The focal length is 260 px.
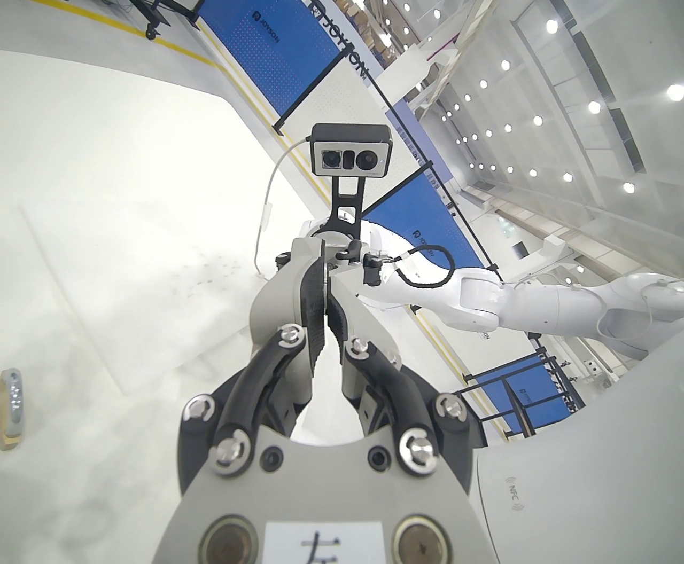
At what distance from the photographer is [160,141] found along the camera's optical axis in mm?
382

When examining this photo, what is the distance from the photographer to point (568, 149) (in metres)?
5.209

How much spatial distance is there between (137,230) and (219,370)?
189 mm

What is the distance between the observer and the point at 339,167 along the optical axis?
0.718 ft

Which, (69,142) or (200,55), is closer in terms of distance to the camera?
(69,142)

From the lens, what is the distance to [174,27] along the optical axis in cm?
208.1

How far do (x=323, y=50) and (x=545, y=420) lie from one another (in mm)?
4925

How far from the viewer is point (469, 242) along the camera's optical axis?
2993mm

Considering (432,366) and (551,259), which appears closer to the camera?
(432,366)

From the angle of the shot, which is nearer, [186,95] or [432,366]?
[186,95]

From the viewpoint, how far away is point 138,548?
166 mm

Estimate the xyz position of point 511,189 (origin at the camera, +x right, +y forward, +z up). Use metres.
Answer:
(4.873, 6.716, 2.509)

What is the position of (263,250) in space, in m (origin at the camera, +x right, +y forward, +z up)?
(-0.126, 0.467, 0.059)

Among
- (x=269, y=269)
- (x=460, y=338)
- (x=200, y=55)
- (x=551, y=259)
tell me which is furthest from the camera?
(x=551, y=259)

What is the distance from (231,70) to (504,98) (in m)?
6.370

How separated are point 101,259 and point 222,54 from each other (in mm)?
3501

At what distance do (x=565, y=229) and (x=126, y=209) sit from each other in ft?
25.810

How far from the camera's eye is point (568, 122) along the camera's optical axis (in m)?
4.927

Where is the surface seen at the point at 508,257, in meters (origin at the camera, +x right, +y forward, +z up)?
(4.273, 6.051, 0.610)

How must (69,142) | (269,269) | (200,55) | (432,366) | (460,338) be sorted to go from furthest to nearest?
(460,338)
(432,366)
(200,55)
(269,269)
(69,142)

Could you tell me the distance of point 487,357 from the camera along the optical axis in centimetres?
385.2

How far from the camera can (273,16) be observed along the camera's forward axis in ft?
7.675

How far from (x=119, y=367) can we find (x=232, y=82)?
328.7cm
